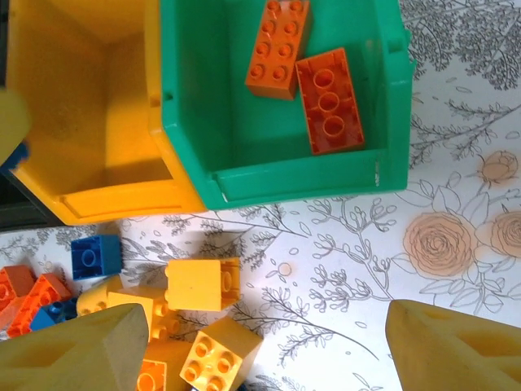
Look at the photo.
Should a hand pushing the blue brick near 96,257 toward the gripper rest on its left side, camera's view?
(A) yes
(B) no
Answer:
(A) yes
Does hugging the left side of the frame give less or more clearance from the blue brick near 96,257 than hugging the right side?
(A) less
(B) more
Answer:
(A) less
